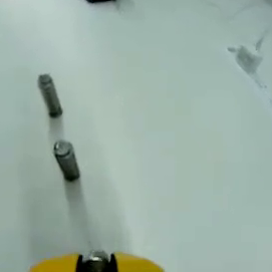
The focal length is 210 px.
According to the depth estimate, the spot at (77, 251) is 155 millimeters from the camera.
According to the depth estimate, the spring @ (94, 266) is 100 millimeters from the camera.
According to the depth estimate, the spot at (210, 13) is 425 millimeters from the camera.
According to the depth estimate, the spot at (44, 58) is 272 millimeters from the camera.
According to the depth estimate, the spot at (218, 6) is 468 millimeters from the camera.
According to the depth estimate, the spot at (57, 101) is 207 millimeters from the camera.
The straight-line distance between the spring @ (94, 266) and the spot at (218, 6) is 621 millimeters.
